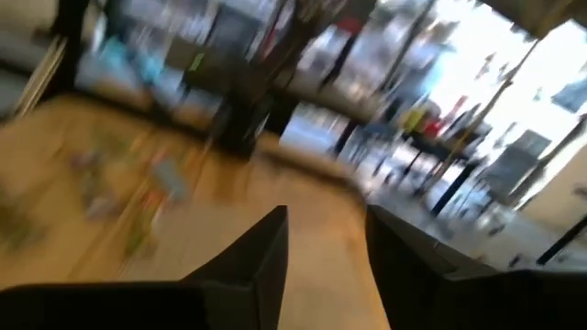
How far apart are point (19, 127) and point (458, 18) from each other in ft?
12.268

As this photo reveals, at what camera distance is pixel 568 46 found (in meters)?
3.300

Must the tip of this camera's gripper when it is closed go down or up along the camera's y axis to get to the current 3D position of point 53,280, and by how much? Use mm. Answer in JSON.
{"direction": "down", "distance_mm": 105}

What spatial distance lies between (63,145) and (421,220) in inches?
124.21

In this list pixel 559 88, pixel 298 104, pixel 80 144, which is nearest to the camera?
pixel 80 144

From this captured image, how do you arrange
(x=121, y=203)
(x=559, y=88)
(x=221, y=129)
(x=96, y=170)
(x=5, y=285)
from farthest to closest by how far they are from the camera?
(x=559, y=88), (x=221, y=129), (x=96, y=170), (x=121, y=203), (x=5, y=285)

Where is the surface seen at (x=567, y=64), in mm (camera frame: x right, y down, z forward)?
(3042, -1151, 3354)

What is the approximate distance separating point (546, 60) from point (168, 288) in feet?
14.796

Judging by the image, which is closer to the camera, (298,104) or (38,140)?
(38,140)

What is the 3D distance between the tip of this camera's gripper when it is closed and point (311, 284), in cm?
40.4

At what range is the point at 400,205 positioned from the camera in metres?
3.214

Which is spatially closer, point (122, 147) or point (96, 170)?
point (96, 170)

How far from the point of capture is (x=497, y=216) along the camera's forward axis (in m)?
3.794

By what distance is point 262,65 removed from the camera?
68.3cm

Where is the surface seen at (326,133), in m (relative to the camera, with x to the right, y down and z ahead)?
(0.289, -0.344, 3.176)

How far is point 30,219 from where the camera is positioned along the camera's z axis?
0.363 metres

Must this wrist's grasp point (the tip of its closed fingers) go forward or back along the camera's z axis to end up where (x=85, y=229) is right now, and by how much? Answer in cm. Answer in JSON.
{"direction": "forward", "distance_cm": 27.5}

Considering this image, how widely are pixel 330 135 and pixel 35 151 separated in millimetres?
2833

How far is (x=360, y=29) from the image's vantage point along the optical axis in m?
1.004

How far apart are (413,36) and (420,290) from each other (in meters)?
3.656

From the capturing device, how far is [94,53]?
62.1 cm

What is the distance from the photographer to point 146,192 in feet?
1.609

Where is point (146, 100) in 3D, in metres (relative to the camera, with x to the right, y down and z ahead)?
(-0.375, -0.159, 0.722)

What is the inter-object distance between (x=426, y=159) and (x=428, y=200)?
0.511 m

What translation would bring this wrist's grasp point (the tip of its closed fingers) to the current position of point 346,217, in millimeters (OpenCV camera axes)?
(99, 105, 595)

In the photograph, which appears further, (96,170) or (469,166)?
(469,166)

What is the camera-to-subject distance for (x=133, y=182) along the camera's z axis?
19.50 inches
